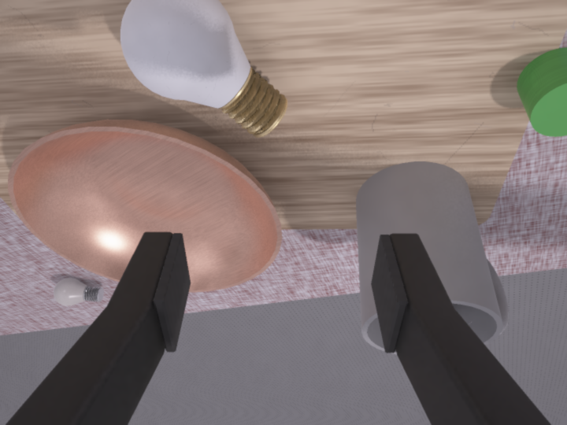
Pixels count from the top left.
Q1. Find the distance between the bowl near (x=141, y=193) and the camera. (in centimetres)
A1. around 31.5 cm

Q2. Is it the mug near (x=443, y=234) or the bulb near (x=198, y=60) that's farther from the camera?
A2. the mug

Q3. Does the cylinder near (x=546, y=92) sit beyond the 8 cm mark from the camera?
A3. yes

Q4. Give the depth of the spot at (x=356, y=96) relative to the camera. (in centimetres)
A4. around 24.5 cm

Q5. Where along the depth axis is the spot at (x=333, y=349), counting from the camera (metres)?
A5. around 2.180 m

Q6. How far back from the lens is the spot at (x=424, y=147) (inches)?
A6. around 10.6 in

